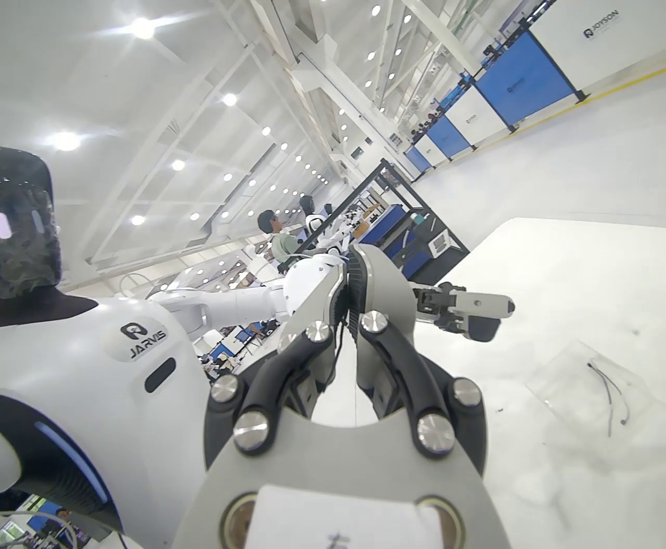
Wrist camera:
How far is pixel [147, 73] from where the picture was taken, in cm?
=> 265.5 centimetres
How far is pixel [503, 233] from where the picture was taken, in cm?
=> 73.2 centimetres
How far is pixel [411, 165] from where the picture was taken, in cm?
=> 569.5 centimetres
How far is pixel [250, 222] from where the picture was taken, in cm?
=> 656.4 centimetres
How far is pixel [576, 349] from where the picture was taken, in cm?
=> 33.6 centimetres
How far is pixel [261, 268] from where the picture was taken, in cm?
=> 588.3 centimetres
